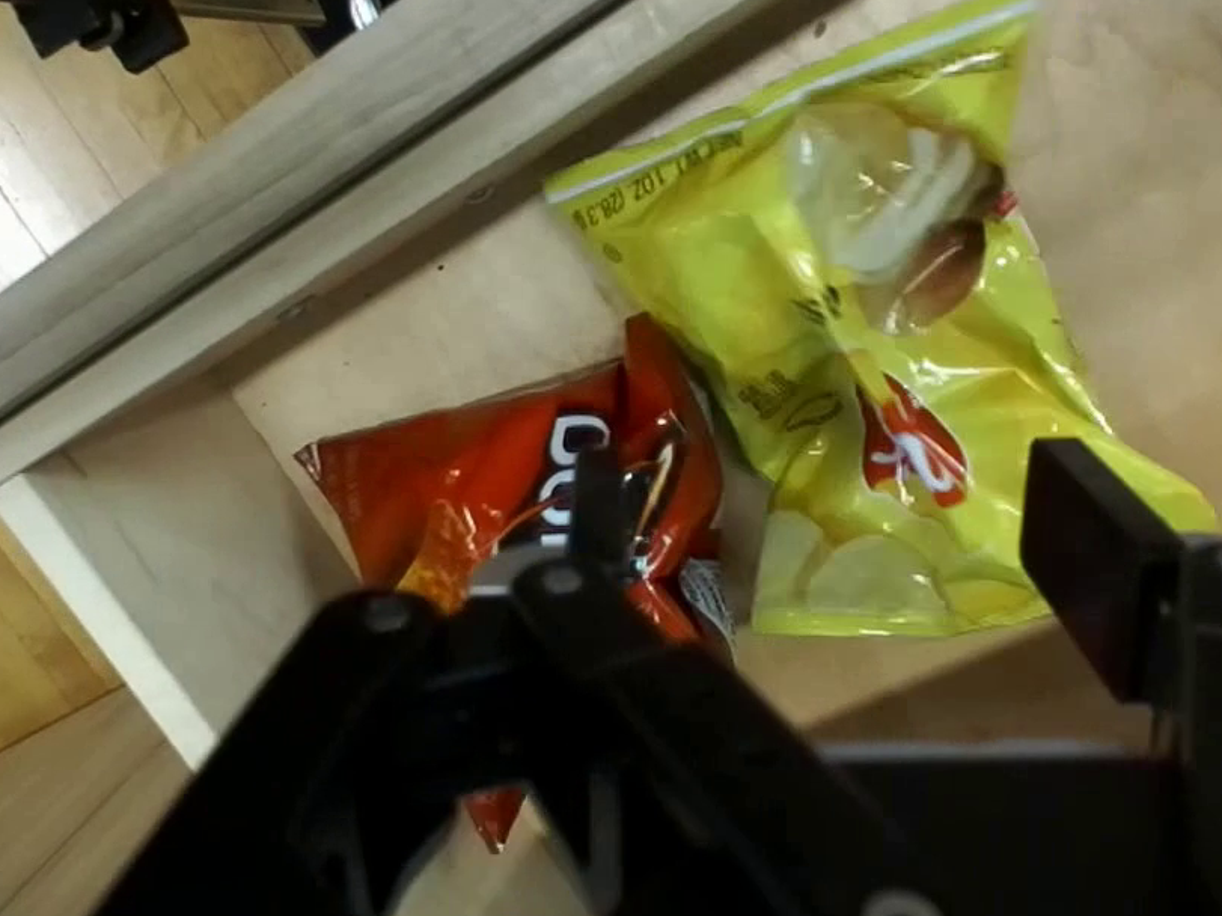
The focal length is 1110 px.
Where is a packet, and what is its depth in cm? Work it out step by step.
Location: (808, 228)
Opposite edges: (782, 80), (1013, 621)
Size in the image = sqrt((1013 - 782)^2 + (621 - 80)^2) = 588 px
Actual size ≈ 15.1 cm
Distance = focal length * actual size / size in the image = 1110 * 15.1 / 588 = 28.5 cm
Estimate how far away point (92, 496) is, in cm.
29.9
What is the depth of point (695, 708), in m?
0.094
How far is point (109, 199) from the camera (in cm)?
125.6
